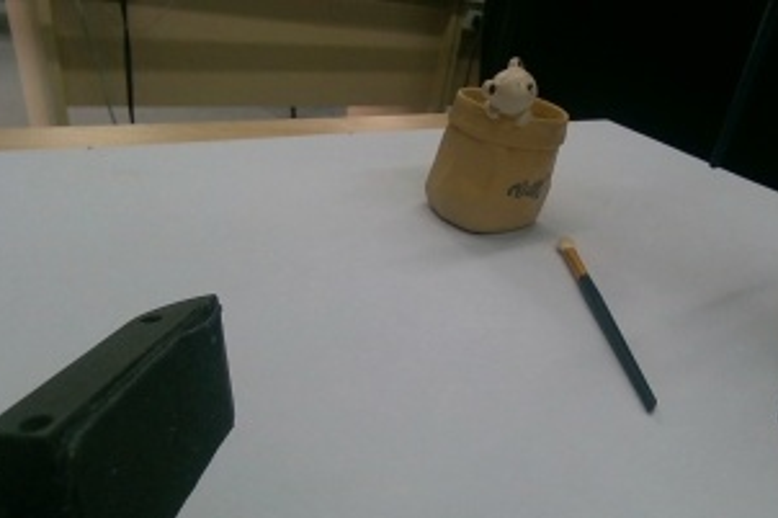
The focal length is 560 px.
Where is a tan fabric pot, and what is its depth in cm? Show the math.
Position in the image: (488, 184)
Endpoints: (472, 229), (509, 119)
Size in pixels = √((509 - 472)² + (229 - 119)²) = 116 px
Actual size ≈ 7.0 cm
Distance = focal length · actual size / size in pixels = 560 · 7.0 / 116 = 33.8 cm
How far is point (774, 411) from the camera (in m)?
0.27
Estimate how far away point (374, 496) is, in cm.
18.6
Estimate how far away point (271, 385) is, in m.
0.22
